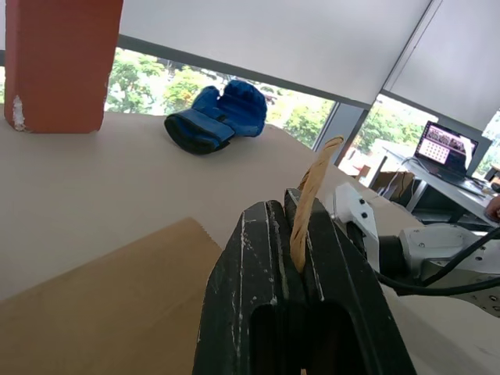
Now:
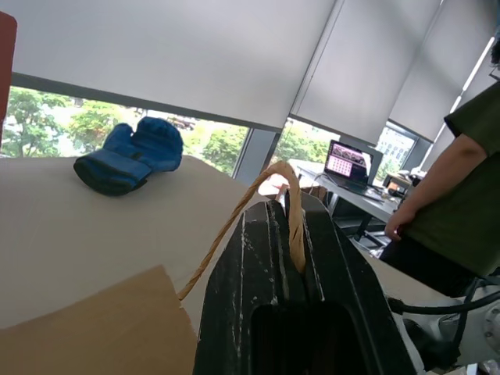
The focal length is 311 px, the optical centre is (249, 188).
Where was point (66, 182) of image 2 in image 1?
[156, 137]
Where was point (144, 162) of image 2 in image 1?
[229, 124]
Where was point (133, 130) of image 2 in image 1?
[220, 94]
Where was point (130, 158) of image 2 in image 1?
[216, 120]
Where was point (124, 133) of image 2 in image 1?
[211, 96]
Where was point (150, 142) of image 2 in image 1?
[235, 107]
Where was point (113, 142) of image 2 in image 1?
[201, 103]
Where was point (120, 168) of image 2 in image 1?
[206, 128]
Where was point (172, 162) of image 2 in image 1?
[254, 127]
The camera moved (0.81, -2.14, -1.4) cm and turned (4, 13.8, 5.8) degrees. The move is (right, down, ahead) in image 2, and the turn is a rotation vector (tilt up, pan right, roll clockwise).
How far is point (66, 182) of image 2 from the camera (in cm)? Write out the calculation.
In image 1: (156, 137)
Lens distortion: small
Without the rotation = (156, 137) rotated by (-4, -13.8, -5.8) degrees = (63, 169)
Parallax in y = 169 - 182 = -13 px
Pixels from centre = 169 - 188 = -19 px
Depth = (focal length · move down - pixels from centre · move ahead) / parallax = (311 · (-2.14) - (-19) · (-1.4)) / (-13) = (-665.54 - 26.6) / (-13) = -692.14 / (-13) = 53.2 cm
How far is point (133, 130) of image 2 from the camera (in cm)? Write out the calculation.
In image 1: (220, 94)
Lens distortion: small
Without the rotation = (220, 94) rotated by (-4, -13.8, -5.8) degrees = (134, 120)
Parallax in y = 120 - 130 = -10 px
Pixels from centre = 120 - 188 = -68 px
Depth = (focal length · move down - pixels from centre · move ahead) / parallax = (311 · (-2.14) - (-68) · (-1.4)) / (-10) = (-665.54 - 95.2) / (-10) = -760.74 / (-10) = 76.1 cm
